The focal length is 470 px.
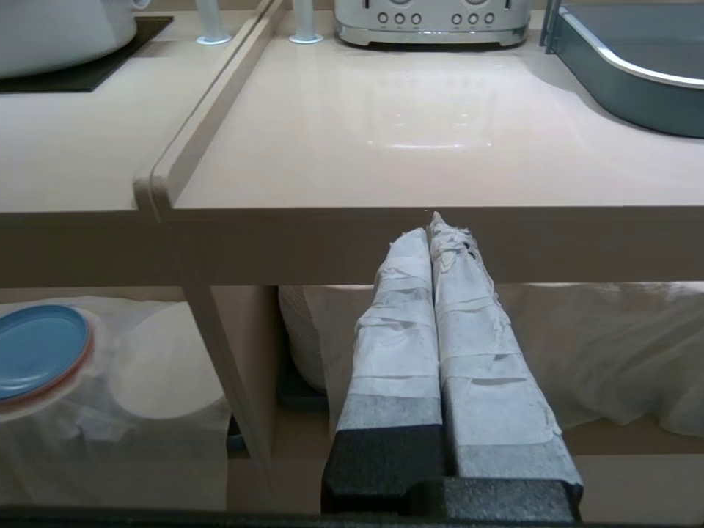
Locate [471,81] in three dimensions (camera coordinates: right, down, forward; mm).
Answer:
(159, -241, 613)

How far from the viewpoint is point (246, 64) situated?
643 millimetres

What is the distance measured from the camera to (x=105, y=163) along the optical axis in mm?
488

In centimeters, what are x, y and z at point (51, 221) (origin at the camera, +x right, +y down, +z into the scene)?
(-26.3, -3.7, 43.6)

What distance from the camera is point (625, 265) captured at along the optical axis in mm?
434

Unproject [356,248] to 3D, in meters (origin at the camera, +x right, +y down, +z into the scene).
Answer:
(0.005, -0.013, 0.442)

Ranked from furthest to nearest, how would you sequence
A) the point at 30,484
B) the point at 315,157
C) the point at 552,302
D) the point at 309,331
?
the point at 30,484 > the point at 309,331 > the point at 552,302 > the point at 315,157

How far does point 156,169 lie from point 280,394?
477 millimetres

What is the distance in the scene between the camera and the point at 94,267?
0.475 m

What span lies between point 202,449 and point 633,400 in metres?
0.694

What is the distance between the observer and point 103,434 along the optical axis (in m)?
0.760

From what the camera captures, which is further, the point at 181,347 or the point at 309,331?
the point at 181,347

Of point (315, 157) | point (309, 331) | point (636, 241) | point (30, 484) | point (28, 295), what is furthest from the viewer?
point (28, 295)

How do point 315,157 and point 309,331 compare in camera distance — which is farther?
point 309,331

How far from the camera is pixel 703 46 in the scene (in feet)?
2.199

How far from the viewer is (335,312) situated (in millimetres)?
652

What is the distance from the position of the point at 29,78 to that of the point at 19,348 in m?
0.455

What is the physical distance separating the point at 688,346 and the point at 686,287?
0.108 metres

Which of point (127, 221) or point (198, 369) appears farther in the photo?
point (198, 369)

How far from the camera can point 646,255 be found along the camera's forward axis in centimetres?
42.3

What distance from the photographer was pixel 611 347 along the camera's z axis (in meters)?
0.677

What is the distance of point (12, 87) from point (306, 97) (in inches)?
15.14

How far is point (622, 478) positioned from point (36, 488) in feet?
3.139
